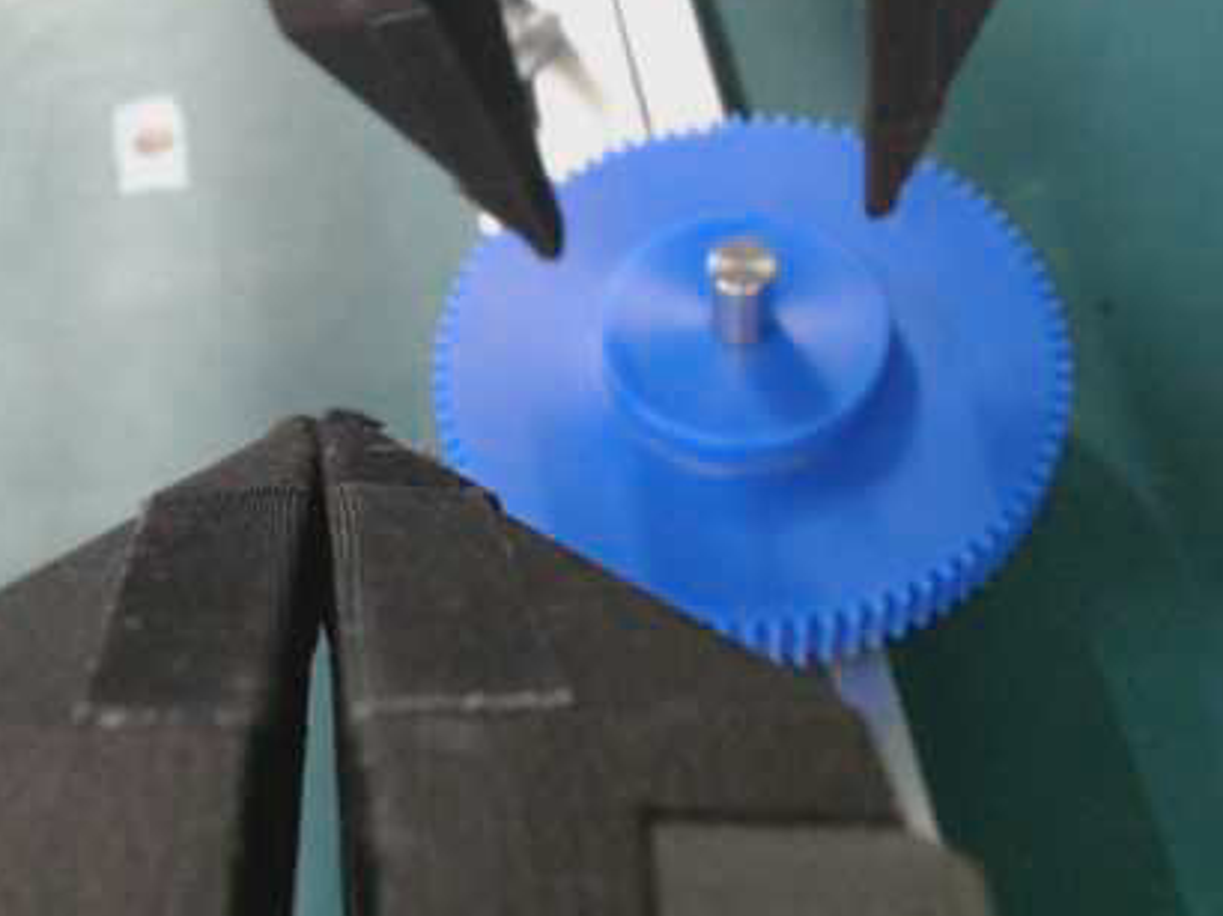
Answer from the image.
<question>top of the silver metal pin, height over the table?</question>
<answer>Around 8.2 centimetres.</answer>
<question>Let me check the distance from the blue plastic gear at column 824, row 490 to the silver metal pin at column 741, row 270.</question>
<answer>Around 4.4 centimetres.</answer>
